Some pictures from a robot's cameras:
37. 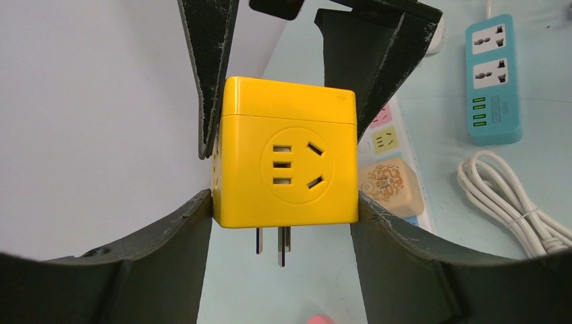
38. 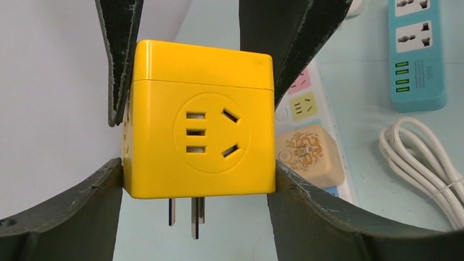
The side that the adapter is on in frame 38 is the right.
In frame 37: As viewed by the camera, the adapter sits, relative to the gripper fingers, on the right.
